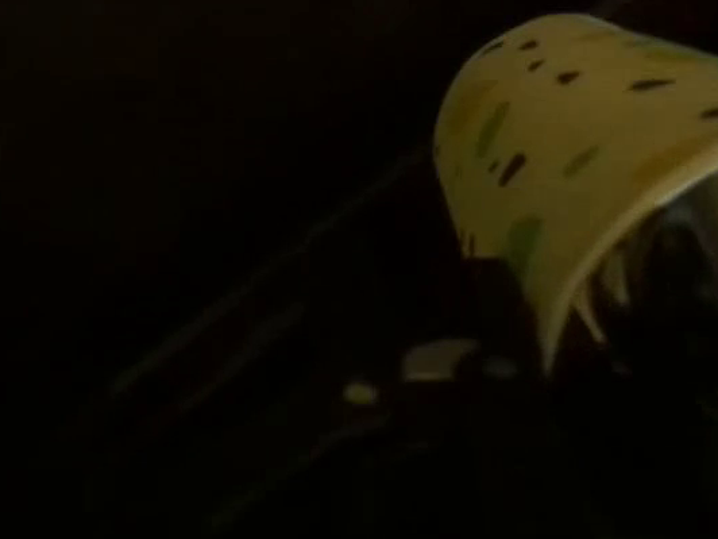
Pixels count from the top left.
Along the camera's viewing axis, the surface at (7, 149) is 0.483 metres out.
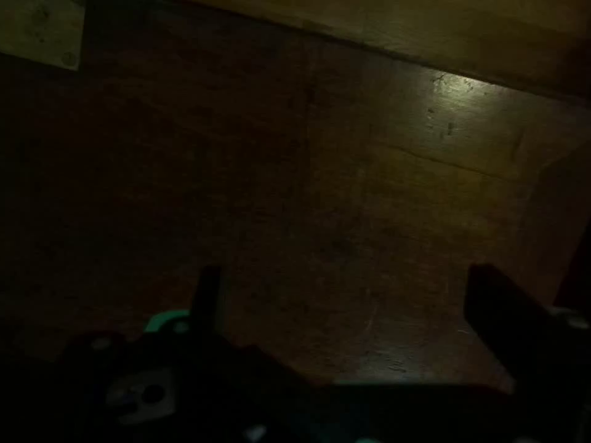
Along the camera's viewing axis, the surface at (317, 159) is 0.383 metres out.
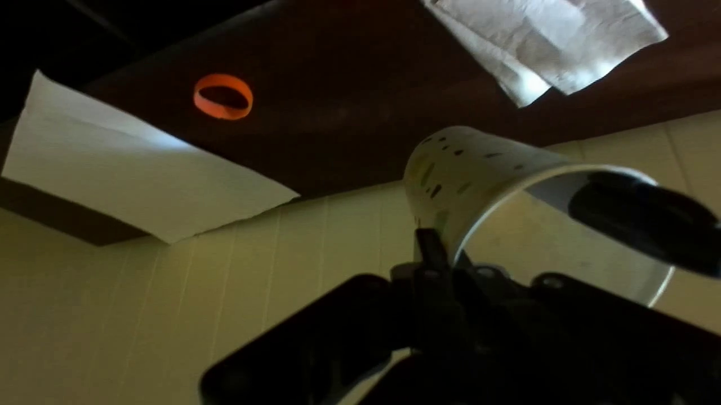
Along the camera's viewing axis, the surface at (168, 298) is 0.639 metres out.
